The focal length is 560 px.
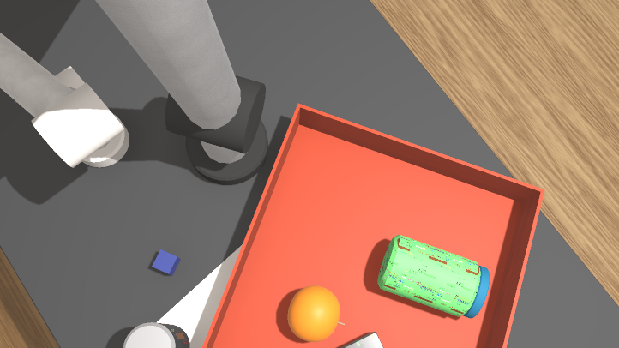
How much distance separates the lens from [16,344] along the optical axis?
45.36 inches

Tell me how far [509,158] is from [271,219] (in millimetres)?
1190

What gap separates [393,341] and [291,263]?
0.197 metres

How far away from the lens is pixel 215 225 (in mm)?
878

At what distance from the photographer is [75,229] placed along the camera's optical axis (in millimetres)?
867

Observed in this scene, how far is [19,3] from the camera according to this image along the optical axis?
0.972 meters

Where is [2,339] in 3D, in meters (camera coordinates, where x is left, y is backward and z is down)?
(0.607, -1.106, 0.328)

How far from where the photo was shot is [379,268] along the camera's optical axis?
2.840 feet

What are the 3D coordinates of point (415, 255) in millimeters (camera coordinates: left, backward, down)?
(-152, -790, 116)

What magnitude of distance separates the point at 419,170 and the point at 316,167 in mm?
170

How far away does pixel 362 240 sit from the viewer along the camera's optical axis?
87.7cm

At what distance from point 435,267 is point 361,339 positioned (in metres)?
0.150

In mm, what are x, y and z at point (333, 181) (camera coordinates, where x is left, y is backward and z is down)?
(-39, -903, 12)

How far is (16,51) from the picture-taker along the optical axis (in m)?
0.675

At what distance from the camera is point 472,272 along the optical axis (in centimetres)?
78.9

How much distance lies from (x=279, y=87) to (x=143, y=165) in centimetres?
25.8

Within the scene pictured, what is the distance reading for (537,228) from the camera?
2.946 ft

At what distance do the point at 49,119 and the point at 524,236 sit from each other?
66.9cm
